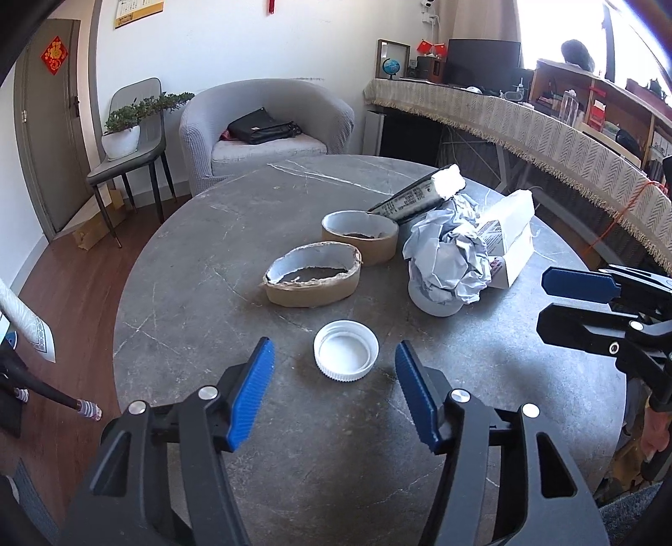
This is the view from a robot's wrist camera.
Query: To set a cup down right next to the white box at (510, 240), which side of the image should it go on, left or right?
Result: right
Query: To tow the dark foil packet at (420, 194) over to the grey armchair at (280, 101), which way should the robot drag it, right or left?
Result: left
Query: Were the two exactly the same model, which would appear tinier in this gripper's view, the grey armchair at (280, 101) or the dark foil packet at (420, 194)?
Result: the grey armchair
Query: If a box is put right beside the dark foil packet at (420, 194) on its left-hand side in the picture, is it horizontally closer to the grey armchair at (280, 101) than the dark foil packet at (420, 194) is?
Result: yes
